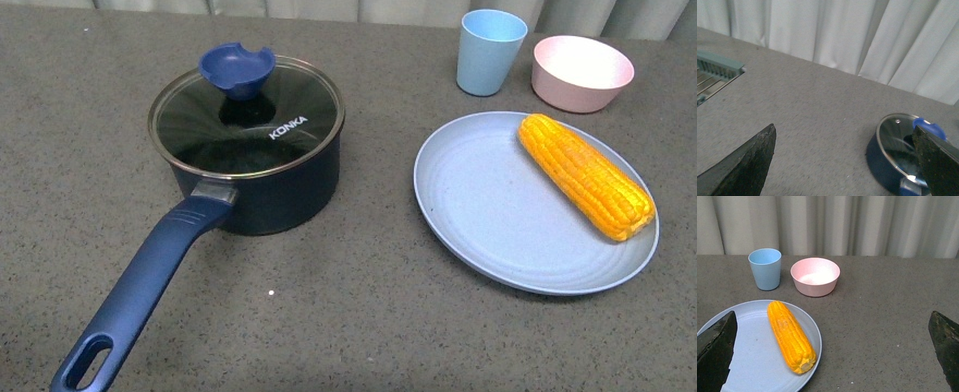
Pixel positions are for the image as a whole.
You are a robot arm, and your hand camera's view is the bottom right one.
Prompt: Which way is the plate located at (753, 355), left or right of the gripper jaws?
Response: left

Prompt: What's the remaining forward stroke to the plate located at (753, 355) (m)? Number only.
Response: 0.197

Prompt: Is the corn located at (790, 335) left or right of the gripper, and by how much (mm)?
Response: left 40

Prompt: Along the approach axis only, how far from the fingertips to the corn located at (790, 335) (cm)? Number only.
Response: 20.1

